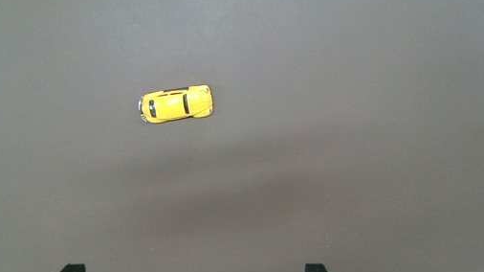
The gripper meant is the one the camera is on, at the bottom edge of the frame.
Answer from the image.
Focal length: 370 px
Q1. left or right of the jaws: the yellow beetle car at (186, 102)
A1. left

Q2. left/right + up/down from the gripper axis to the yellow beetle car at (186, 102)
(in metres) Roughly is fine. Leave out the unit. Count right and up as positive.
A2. [-0.04, 0.07]

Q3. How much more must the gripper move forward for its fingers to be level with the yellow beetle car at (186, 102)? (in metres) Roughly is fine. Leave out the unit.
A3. 0.39

